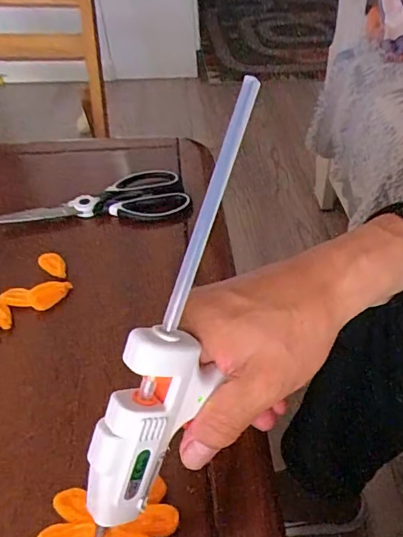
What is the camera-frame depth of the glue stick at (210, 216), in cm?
22.3
